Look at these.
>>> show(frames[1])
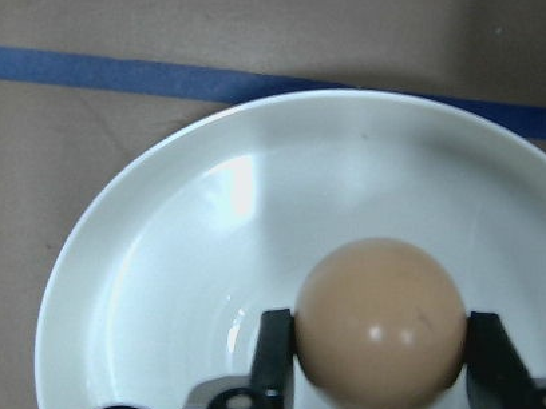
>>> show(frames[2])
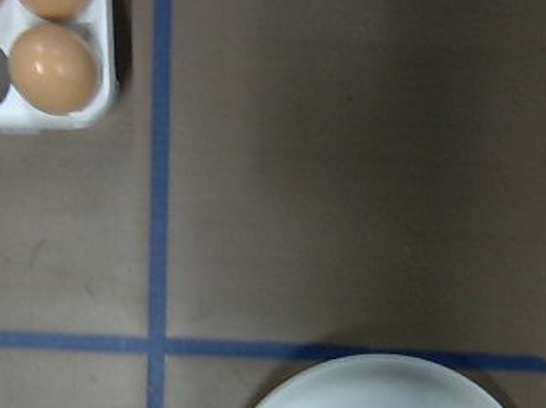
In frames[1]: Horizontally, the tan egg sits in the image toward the right.
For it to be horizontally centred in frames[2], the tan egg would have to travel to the right.
